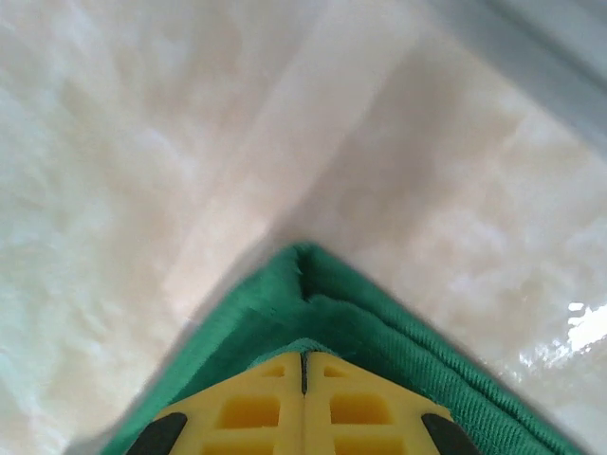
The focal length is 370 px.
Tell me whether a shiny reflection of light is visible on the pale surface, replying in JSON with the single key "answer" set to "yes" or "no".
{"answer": "yes"}

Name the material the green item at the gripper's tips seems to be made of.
Woven or knitted fabric

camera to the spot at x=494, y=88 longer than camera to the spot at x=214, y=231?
no

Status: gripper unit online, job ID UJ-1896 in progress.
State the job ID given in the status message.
The job ID is UJ-1896.

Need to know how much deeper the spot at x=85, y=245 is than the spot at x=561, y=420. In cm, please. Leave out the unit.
4.4

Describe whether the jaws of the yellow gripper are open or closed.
The yellow gripper's jaws are closed together.

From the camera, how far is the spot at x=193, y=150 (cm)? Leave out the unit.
12.1

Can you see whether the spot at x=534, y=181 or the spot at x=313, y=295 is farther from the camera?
spot at x=313, y=295

